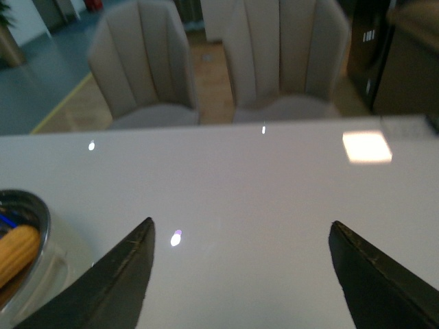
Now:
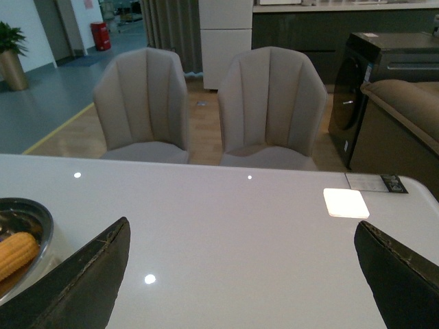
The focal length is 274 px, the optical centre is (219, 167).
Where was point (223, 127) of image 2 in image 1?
[233, 80]
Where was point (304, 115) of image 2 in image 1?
[322, 56]
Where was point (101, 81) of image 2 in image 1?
[93, 44]
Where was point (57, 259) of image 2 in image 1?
[62, 253]
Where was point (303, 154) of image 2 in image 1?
[323, 100]
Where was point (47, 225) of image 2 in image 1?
[43, 216]
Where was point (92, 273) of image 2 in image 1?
on the gripper
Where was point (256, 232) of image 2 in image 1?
[281, 198]
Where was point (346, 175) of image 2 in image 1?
[379, 121]
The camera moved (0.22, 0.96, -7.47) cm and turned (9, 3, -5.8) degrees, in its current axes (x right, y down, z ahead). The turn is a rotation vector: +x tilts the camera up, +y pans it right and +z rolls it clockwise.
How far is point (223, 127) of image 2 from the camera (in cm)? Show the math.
In image 1: (233, 80)
Lens distortion: small
Without the rotation = (233, 80) rotated by (-9, -3, 5.8) degrees = (225, 127)
Disparity in x = 225 − 223 = 2 px, too small to triangulate
Depth ≈ 121.1 cm
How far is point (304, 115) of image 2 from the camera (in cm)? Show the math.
In image 1: (322, 56)
Lens distortion: small
Without the rotation = (322, 56) rotated by (-9, -3, 5.8) degrees = (310, 114)
Disparity in x = 310 − 304 = 6 px, too small to triangulate
Depth ≈ 115.0 cm
